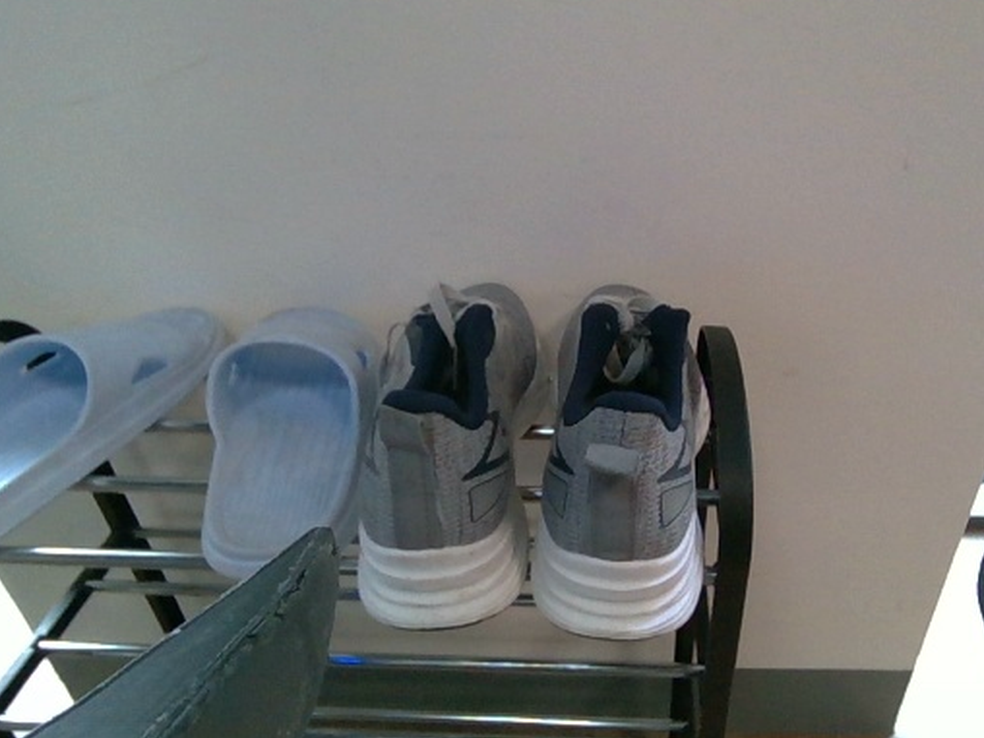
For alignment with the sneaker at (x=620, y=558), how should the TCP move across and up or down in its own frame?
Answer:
right: 0.1 cm, then down: 15.8 cm
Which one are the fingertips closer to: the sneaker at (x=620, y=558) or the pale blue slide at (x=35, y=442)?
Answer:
the sneaker
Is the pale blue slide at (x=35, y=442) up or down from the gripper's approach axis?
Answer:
down
